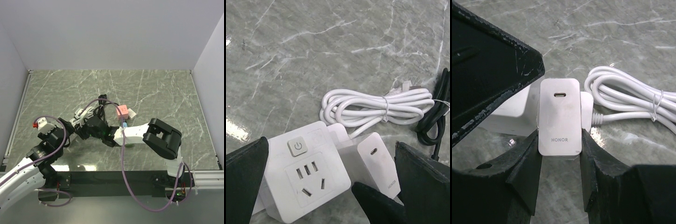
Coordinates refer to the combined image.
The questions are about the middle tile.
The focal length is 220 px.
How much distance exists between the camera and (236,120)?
0.232 metres

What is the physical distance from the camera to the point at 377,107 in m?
0.285

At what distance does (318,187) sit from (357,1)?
30.4 cm

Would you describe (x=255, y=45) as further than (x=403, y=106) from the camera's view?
No

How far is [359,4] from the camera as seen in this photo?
356 millimetres

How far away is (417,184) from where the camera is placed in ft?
0.345

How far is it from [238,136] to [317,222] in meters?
0.129

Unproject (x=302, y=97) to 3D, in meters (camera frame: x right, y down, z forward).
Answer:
(-0.043, -0.017, 0.273)

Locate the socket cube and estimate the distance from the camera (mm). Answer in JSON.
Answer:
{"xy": [303, 177], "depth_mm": 158}

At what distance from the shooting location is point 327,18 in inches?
12.55

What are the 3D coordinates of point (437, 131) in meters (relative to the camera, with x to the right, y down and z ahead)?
(0.167, 0.033, 0.372)

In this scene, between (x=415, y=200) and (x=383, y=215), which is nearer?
(x=415, y=200)

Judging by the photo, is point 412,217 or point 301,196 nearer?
point 412,217

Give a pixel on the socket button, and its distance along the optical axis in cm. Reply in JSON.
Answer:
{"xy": [297, 146], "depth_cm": 16.3}

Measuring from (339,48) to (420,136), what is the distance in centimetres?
18.0

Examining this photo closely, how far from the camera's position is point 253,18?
0.266m

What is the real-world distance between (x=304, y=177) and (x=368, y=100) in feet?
0.467

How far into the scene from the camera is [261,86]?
0.829ft

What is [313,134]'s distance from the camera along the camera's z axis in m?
0.171
